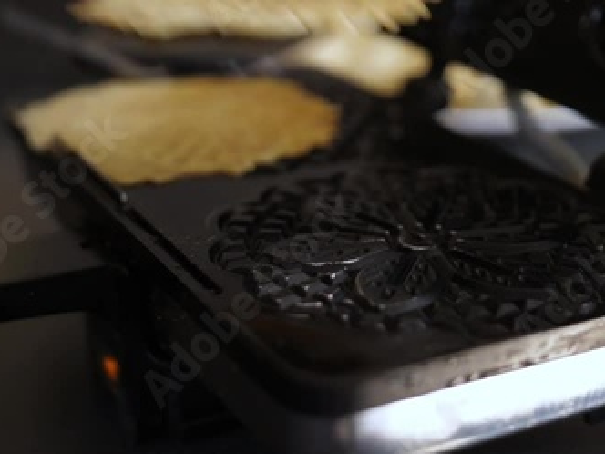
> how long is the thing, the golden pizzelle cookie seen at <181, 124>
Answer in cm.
I'd put the golden pizzelle cookie seen at <181, 124> at 12 cm.
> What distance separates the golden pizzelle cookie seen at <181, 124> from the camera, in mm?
Looks like 561 mm.
